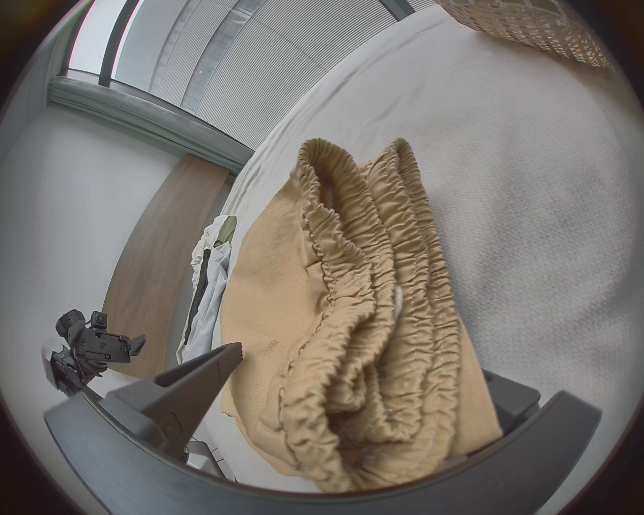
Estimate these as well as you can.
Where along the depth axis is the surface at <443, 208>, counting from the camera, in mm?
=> Roughly 81 mm
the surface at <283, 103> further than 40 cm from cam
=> Yes
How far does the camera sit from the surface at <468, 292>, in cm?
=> Roughly 6.1 cm
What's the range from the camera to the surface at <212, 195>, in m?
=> Roughly 1.081 m
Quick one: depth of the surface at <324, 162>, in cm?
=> Roughly 8.1 cm
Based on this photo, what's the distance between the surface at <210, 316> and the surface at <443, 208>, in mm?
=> Roughly 464 mm
